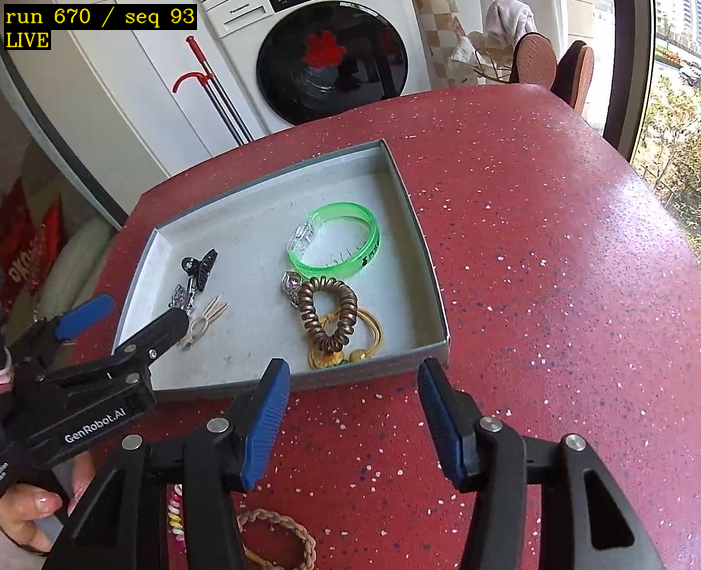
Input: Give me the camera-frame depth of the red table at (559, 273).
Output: 18.2 centimetres.
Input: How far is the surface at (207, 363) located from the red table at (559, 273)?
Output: 27.9 centimetres.
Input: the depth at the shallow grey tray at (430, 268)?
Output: 17.7 centimetres.
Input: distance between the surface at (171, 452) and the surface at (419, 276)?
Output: 17.6 centimetres.
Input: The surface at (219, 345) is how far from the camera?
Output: 22.8 centimetres.
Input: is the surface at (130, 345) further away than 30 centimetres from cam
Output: No.
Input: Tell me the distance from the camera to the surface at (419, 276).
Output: 20.3 centimetres.
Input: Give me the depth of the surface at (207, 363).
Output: 22.3 centimetres.
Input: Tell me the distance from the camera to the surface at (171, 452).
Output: 6.5 centimetres.
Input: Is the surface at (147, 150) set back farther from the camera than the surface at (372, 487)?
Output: Yes.
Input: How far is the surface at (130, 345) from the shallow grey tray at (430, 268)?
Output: 17.2 centimetres.
